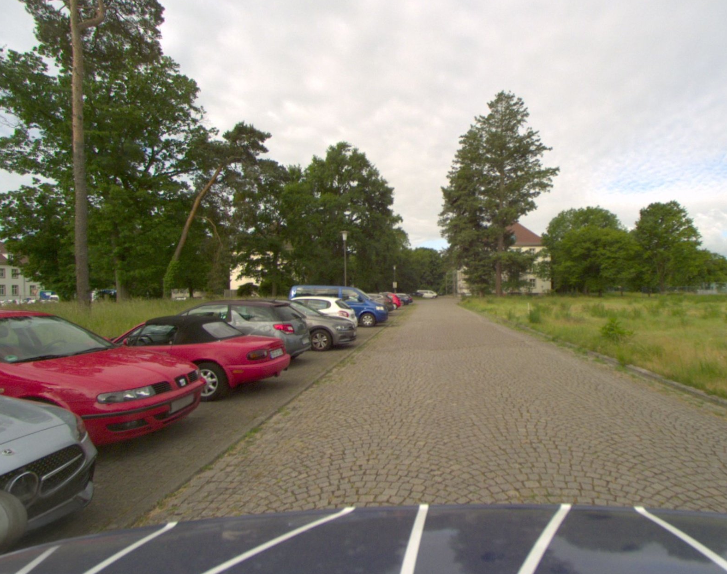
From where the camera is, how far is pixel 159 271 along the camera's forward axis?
5081 centimetres

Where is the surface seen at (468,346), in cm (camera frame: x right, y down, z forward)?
(319, 179, 1207)

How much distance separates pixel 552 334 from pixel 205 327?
10942 millimetres

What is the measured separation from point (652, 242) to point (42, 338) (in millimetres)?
53032

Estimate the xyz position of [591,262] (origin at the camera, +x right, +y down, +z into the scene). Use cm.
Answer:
(3357, -358, 5725)

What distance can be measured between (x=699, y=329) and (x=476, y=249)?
4518cm

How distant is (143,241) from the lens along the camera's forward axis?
46459 mm

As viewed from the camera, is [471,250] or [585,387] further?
[471,250]

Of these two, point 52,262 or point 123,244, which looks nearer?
point 123,244

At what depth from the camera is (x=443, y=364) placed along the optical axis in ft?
31.0

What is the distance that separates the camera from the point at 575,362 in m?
9.45

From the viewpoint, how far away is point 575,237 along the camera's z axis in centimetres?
6040

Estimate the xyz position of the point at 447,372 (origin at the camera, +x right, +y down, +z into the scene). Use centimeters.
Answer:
(179, 178, 854)

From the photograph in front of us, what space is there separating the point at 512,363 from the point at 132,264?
1775 inches

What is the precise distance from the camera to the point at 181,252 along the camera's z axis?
45074 millimetres

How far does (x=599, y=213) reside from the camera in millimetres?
74197

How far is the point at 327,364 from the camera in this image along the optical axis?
10.5 meters

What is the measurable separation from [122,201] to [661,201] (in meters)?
56.5

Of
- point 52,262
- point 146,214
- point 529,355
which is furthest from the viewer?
point 52,262

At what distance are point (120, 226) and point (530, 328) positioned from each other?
4502 centimetres

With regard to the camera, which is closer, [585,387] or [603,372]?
[585,387]

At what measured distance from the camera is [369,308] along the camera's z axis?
65.2ft

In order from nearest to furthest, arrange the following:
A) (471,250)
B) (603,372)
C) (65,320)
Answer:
(603,372), (65,320), (471,250)
